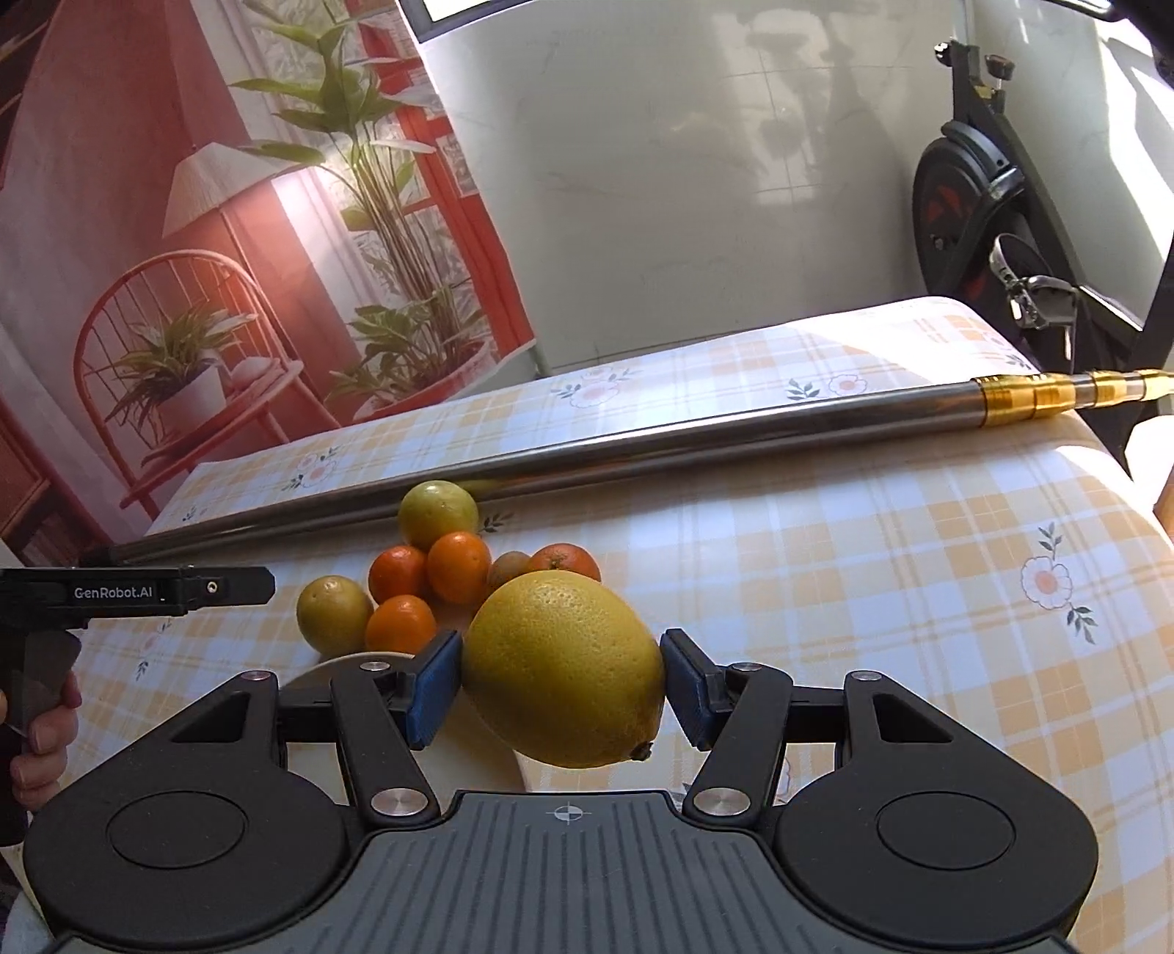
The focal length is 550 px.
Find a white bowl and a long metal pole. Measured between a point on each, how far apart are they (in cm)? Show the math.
White bowl: pixel (467, 756), depth ≈ 21.7 cm
Long metal pole: pixel (1004, 398), depth ≈ 23.0 cm
Offset across the image ≈ 33.7 cm
Depth offset = 23.0 − 21.7 = 1.3 cm
Distance = √(offset across the image² + depth offset²) = √(33.7² + 1.3²) = 33.7 cm
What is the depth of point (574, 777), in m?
0.204
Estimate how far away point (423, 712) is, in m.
0.094
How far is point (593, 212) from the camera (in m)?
1.165
